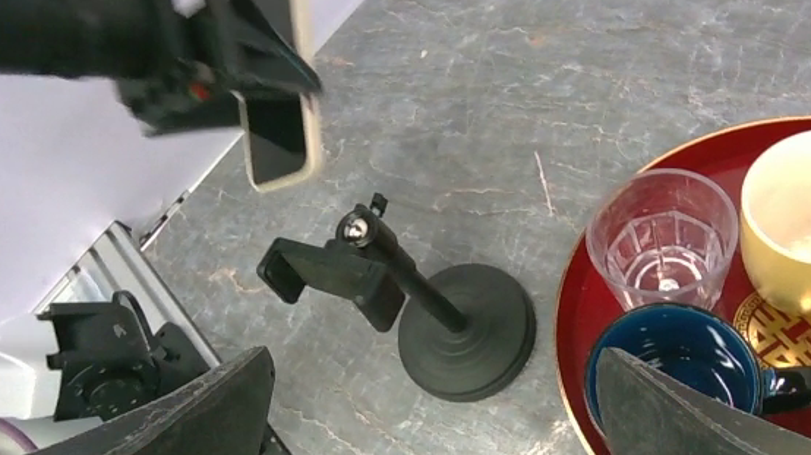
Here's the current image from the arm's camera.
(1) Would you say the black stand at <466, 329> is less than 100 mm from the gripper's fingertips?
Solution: no
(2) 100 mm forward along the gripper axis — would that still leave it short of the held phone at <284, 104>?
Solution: yes
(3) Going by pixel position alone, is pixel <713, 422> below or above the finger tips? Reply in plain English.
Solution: In the photo, pixel <713, 422> is below the finger tips.
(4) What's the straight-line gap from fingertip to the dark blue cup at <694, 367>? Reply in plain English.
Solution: approx 269 mm
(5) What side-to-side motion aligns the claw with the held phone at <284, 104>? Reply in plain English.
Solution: My estimate is 104 mm left.
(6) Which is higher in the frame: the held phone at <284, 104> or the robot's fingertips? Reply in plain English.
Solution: The held phone at <284, 104> is higher in the frame.
